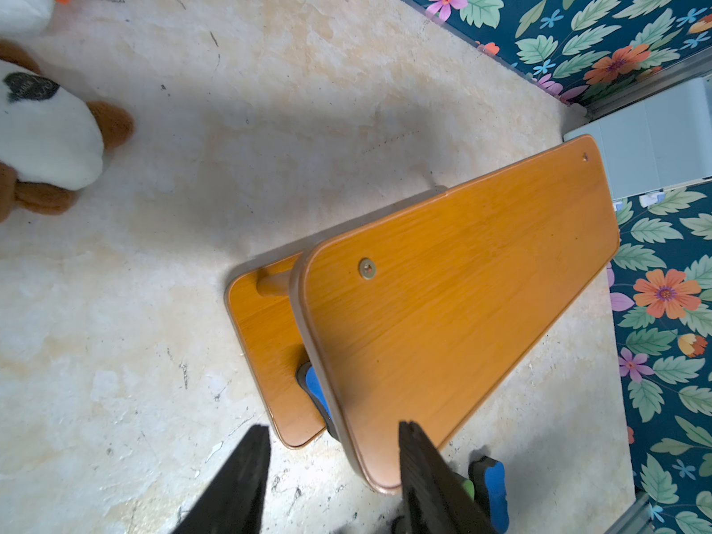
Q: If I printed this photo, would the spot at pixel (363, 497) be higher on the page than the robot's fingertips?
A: No
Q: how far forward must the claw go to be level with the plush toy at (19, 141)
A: 10.2 cm
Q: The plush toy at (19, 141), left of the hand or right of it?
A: Left
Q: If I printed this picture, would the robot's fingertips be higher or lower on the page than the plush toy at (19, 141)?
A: Lower
